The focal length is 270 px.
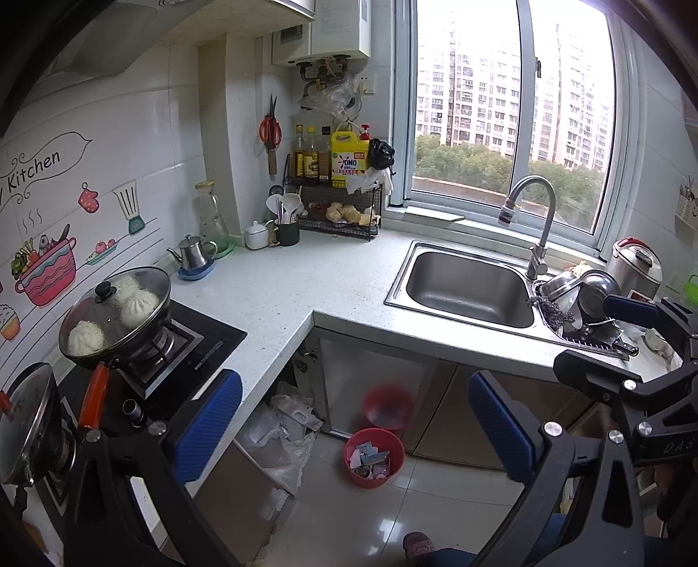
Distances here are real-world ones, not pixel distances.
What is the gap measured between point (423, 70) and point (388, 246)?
2.416ft

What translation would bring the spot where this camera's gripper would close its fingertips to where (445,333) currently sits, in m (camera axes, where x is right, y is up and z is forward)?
(0.216, -0.059, 0.447)

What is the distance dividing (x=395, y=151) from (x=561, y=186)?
718mm

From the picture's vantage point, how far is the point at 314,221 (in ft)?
3.302

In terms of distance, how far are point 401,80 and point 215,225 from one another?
2.793 ft

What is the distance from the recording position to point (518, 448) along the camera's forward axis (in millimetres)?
60

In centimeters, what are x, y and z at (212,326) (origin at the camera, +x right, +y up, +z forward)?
(-32.9, -8.1, 57.5)

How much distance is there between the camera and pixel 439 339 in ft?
1.847

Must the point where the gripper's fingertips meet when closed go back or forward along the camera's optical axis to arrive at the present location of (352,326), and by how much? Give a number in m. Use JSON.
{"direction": "forward", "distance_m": 0.493}

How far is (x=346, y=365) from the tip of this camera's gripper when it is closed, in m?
0.621

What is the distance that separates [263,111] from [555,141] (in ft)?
3.689

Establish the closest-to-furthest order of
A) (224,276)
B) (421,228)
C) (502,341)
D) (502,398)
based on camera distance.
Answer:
(502,398) < (502,341) < (224,276) < (421,228)

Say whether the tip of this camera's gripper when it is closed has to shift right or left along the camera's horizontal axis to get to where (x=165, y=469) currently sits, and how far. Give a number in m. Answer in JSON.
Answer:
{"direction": "left", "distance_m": 0.050}

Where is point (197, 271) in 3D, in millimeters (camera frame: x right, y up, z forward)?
(-484, 67, 745)

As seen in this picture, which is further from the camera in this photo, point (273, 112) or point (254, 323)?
point (273, 112)

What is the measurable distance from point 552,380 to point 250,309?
78.1 centimetres

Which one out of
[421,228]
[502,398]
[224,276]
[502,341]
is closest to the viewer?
[502,398]

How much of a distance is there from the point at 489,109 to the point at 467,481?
1.546 meters

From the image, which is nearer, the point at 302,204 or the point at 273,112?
the point at 273,112

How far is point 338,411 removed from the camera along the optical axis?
91.0cm

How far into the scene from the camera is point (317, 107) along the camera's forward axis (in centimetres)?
80.0

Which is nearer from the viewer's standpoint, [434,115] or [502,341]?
[502,341]

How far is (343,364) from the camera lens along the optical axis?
0.729m

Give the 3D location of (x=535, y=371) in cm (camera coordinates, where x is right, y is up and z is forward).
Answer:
(43.4, -18.6, 50.0)

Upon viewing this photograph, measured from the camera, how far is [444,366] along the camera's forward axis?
61.3cm

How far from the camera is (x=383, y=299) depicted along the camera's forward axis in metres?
0.682

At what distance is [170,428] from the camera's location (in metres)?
0.063
